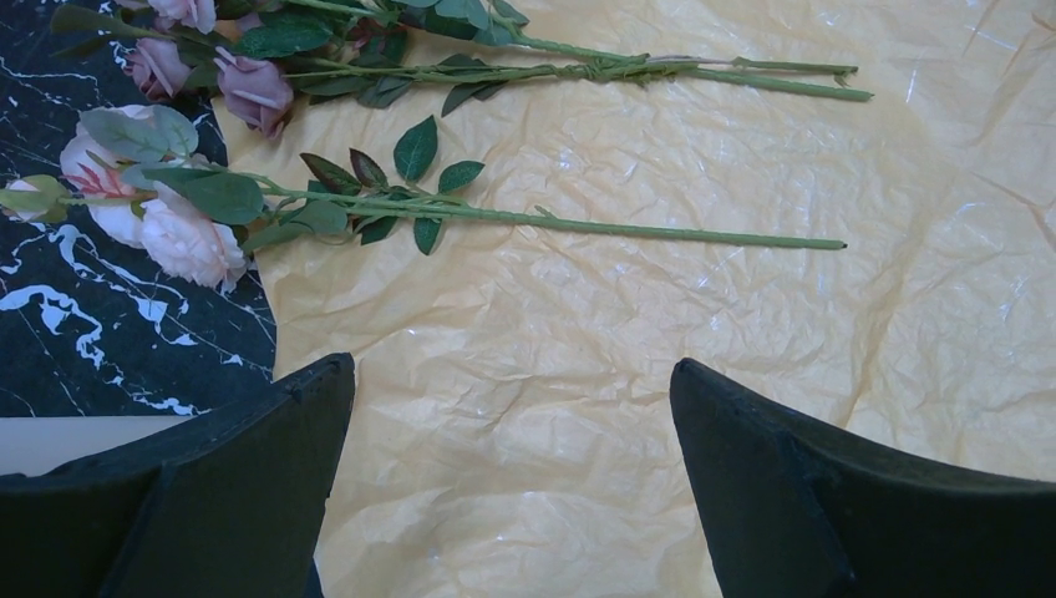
Give the dusty-pink rose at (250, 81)'s coordinates in the camera frame, in centimeters, with axes x right, y down, z forward.
(-15.2, -12.6, 30.2)
What translation vector, in centimeters, points from the camera to the green leaf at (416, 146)? Axes: x right, y down, z forward.
(-6.3, -9.8, 33.6)
